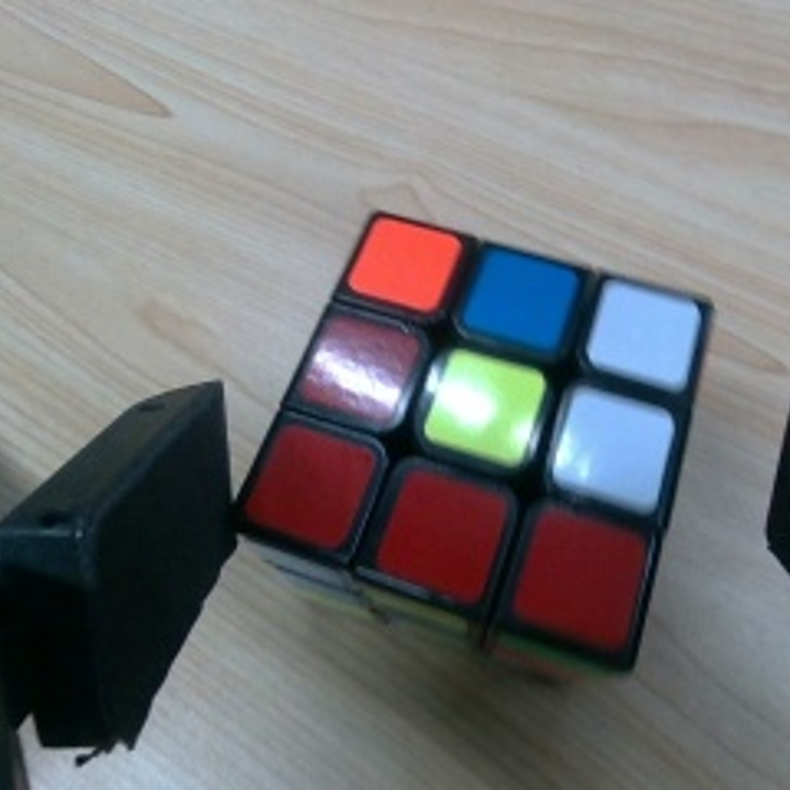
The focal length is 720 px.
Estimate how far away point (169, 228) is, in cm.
18.6
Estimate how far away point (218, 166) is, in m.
0.194
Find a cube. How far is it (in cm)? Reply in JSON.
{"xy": [482, 446], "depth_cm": 11.0}
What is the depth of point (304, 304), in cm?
17.5
